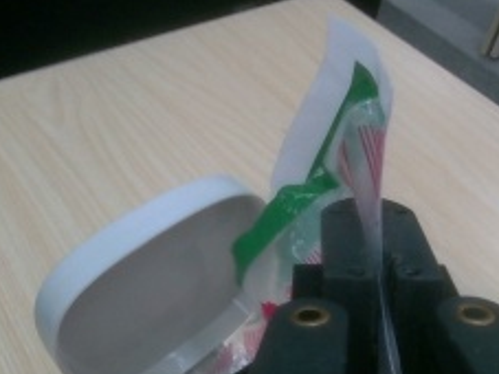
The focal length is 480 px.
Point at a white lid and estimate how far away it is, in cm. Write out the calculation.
Location: (141, 304)
Edge pixels: (56, 358), (234, 240)
Span in pixels = √((234 - 56)² + (358 - 240)²) = 214 px
Physical span ≈ 5.7 cm
Distance = focal length × physical span / span in pixels = 480 × 5.7 / 214 = 12.8 cm
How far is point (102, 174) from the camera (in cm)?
36.2
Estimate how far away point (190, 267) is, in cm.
14.5
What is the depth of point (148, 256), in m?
0.125
